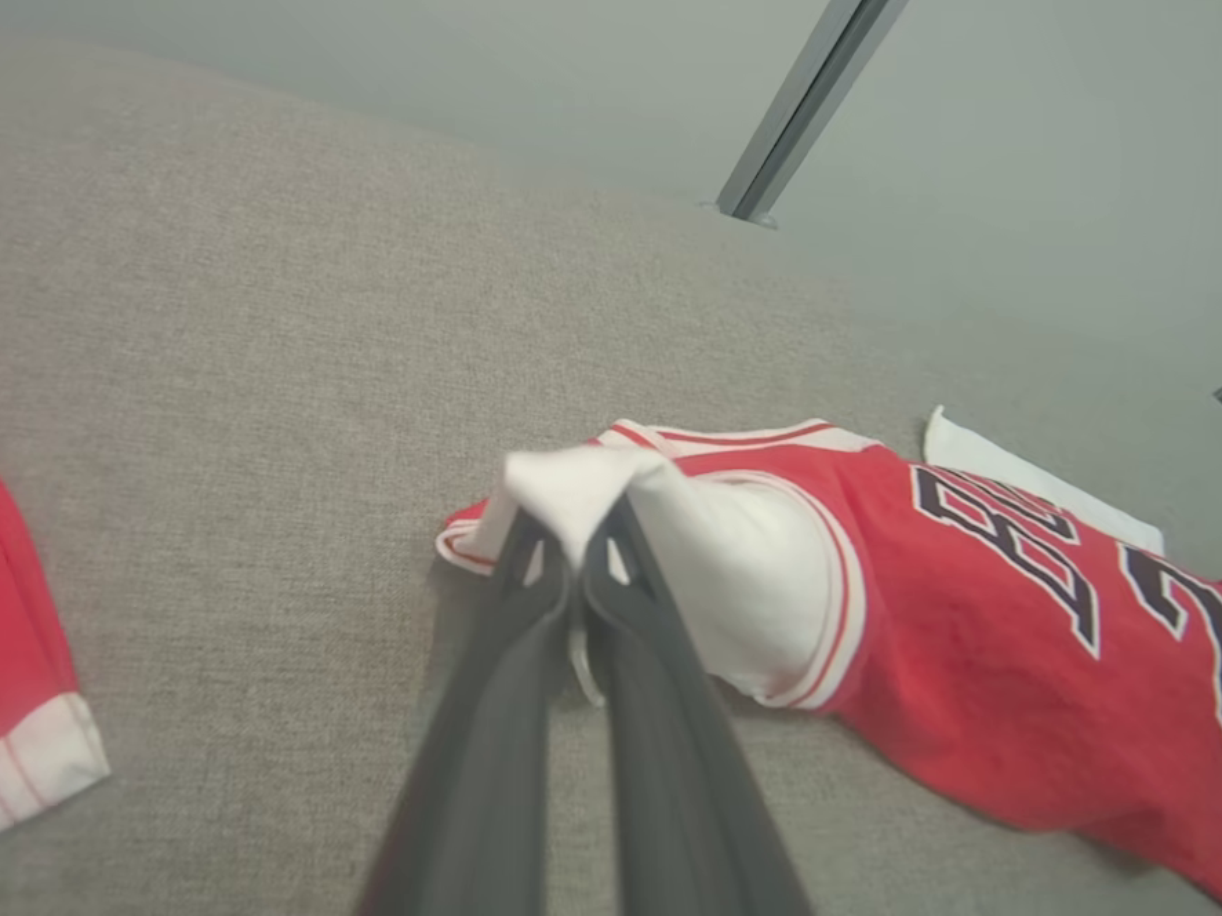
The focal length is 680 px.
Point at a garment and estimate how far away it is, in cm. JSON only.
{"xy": [1148, 707], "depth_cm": 19.2}
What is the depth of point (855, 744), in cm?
19.9
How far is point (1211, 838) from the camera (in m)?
0.20
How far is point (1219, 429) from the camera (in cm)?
51.2
